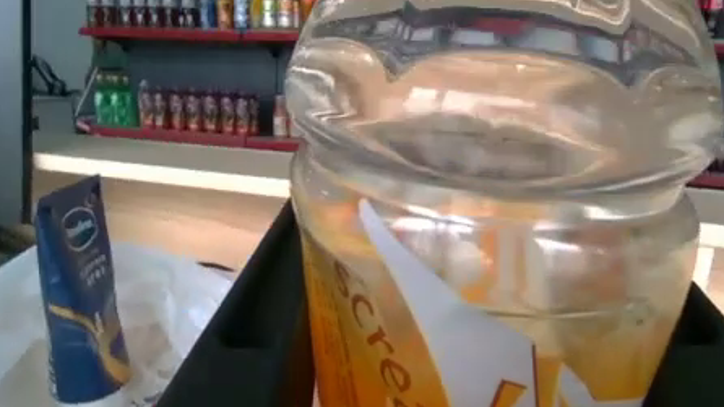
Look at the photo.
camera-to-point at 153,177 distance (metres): 0.6
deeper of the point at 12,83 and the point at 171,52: point at 171,52
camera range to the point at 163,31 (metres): 1.9
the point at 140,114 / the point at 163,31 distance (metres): 0.3
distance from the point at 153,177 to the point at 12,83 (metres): 0.2
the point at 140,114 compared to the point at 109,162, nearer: point at 109,162
